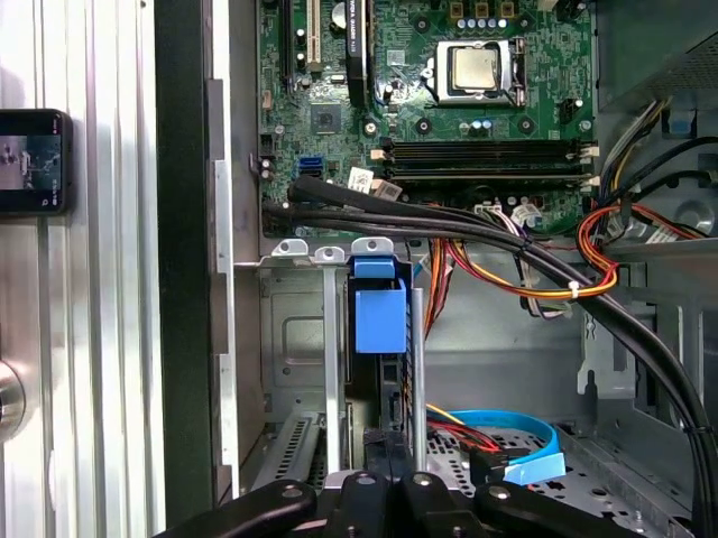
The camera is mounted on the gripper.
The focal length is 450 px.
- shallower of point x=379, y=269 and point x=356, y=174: point x=379, y=269
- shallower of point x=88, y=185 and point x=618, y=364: point x=618, y=364
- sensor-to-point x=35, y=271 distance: 13.5in
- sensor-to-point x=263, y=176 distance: 12.3in
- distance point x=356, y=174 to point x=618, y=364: 8.0in
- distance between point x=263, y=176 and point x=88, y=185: 5.7in
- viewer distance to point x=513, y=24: 12.6in
